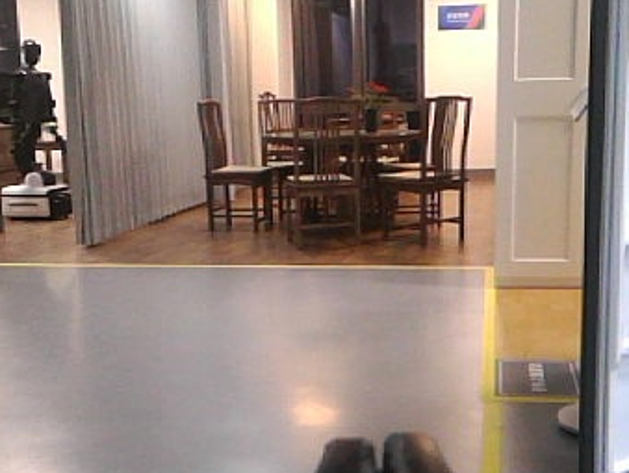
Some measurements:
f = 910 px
foreground pick, the spot at pixel (628, 134) vs the spot at pixel (526, 403)	The spot at pixel (628, 134)
line length the spot at pixel (301, 462) to the spot at pixel (526, 403)	0.8 m
depth at the spot at pixel (101, 420)	3.0 m
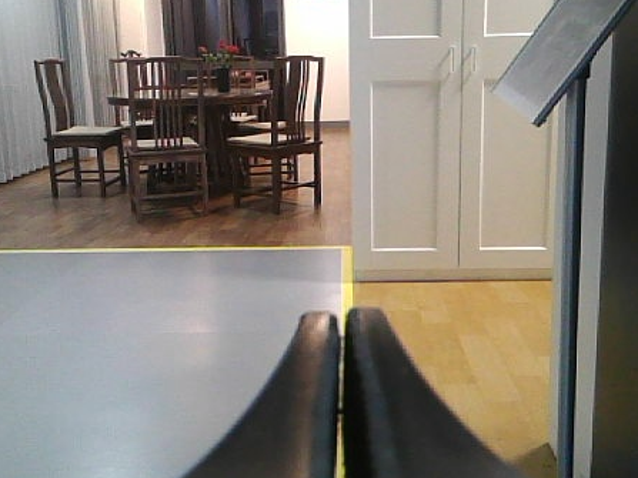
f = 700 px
foreground pick, the spot at pixel (440, 153) vs the spot at pixel (163, 447)	The spot at pixel (163, 447)
line length the spot at pixel (163, 447) to the spot at pixel (524, 334)	1.4 m
depth at the spot at pixel (503, 247)	3.3 m
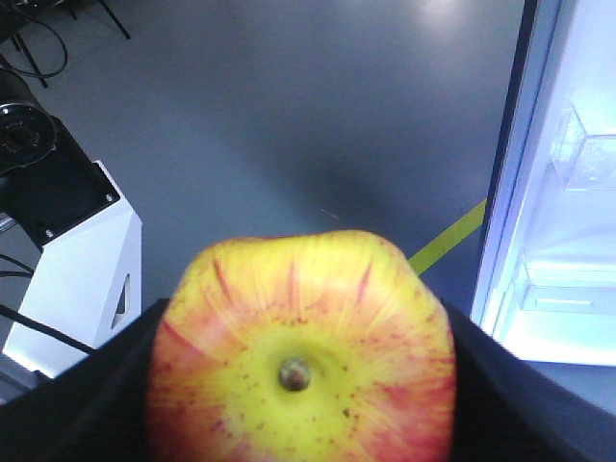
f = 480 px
foreground pick, the spot at pixel (247, 436) vs the spot at pixel (156, 213)	The spot at pixel (247, 436)
line length the spot at pixel (472, 209) to the spot at pixel (156, 213)	1.0 m
depth at the spot at pixel (320, 249)	0.1 m
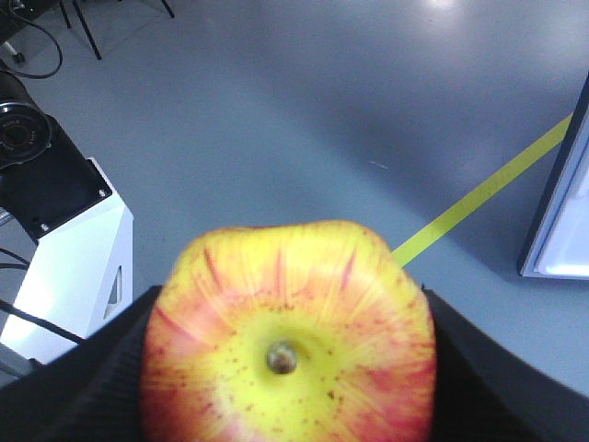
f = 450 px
foreground pick, the spot at pixel (144, 157) vs the spot at pixel (108, 53)	The spot at pixel (144, 157)
line length the spot at pixel (544, 27) to the spot at pixel (144, 157)	1.7 m
depth at the spot at pixel (525, 23)	2.0 m
